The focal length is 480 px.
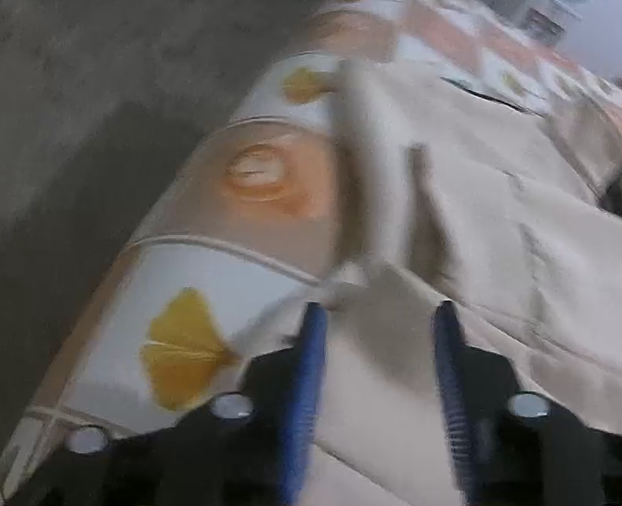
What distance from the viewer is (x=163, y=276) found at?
196mm

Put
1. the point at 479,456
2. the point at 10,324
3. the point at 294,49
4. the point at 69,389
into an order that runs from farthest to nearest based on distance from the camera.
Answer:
the point at 10,324, the point at 294,49, the point at 69,389, the point at 479,456

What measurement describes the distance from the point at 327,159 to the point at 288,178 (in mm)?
30

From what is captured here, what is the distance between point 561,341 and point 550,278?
1.51 inches

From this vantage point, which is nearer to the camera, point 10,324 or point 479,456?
point 479,456

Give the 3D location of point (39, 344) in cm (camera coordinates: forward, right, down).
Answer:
(59.3, -38.2, 13.5)

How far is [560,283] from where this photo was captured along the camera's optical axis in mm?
245

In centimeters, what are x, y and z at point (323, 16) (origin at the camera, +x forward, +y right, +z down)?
(38.8, 0.6, -20.5)

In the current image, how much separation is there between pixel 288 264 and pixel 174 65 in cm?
94.6

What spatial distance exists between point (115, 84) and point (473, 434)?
1007 millimetres

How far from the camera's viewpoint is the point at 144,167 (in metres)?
0.828

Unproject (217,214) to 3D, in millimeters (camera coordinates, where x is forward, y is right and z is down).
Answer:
(221, -43, -17)

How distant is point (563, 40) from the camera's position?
74.33 inches

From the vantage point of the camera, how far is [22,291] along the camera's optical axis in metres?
0.619

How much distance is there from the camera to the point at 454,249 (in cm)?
22.7

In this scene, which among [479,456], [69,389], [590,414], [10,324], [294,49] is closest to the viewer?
[479,456]

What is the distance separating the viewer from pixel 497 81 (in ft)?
1.442

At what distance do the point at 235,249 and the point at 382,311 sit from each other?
0.069 metres

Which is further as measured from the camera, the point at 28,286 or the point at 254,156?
the point at 28,286

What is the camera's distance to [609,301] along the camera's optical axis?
0.850ft

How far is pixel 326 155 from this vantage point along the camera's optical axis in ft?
0.860

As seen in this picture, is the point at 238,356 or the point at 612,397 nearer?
the point at 238,356

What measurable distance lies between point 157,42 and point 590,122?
98.1 centimetres
